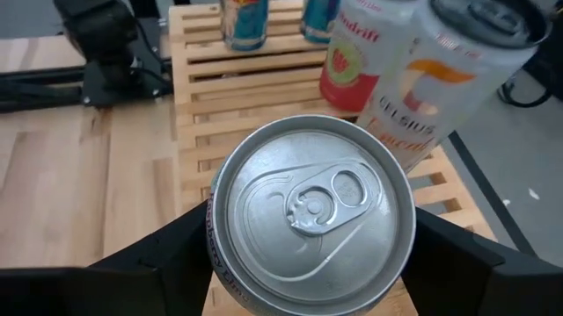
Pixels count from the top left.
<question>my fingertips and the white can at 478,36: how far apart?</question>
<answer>10.5 centimetres</answer>
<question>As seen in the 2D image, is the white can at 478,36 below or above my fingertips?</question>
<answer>above</answer>
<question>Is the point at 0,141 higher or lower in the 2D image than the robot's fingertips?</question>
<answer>higher</answer>
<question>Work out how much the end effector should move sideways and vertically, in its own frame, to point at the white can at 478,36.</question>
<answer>right: 7.6 centimetres, then up: 6.3 centimetres</answer>
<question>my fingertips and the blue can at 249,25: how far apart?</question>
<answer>25.1 centimetres</answer>
